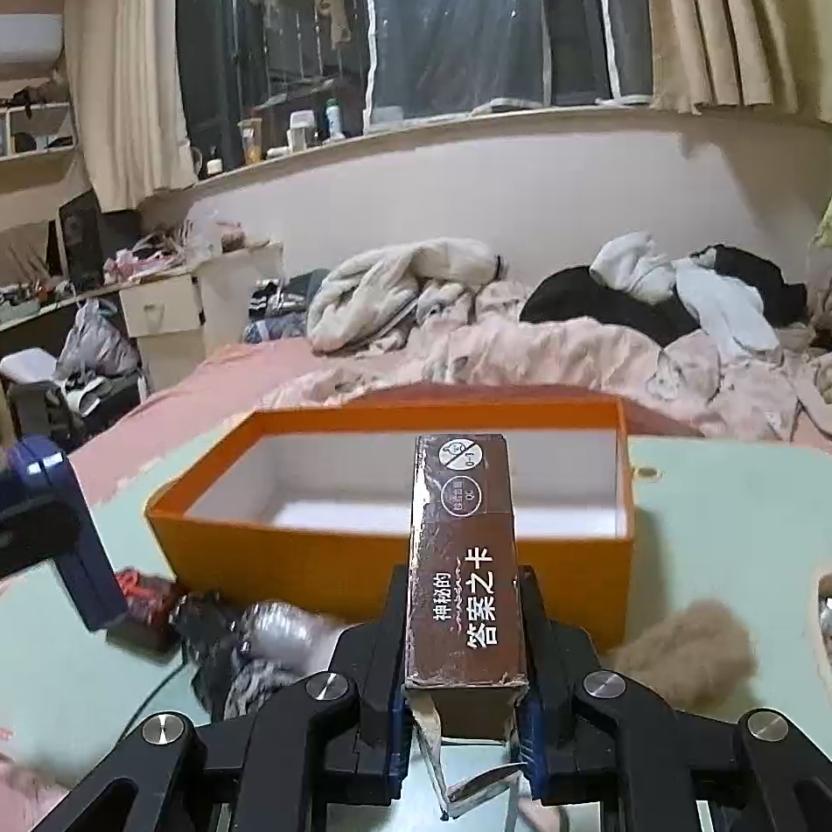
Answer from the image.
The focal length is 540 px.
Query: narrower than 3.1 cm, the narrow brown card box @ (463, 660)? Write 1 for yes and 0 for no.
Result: 1
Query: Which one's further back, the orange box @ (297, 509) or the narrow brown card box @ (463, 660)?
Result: orange box
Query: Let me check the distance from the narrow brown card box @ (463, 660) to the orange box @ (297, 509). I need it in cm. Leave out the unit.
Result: 29.6
